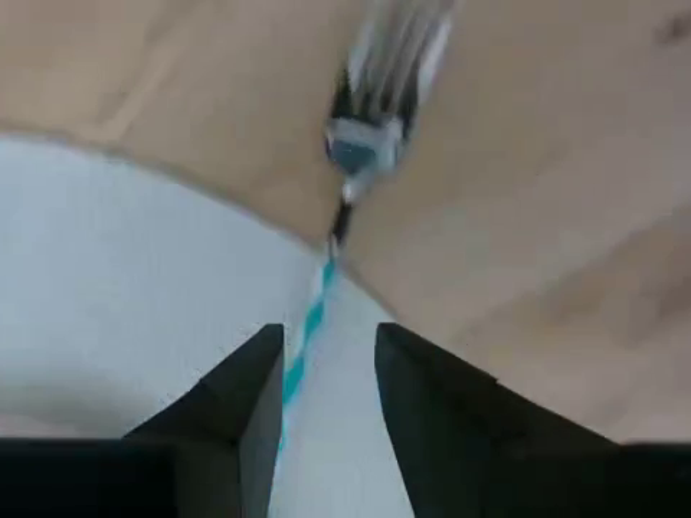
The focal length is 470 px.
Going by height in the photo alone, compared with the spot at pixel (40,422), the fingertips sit higher.
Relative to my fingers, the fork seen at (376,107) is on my right.
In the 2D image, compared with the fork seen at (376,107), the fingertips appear lower.
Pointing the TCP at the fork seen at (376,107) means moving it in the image up.
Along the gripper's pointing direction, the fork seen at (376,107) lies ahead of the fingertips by 4.1 cm.
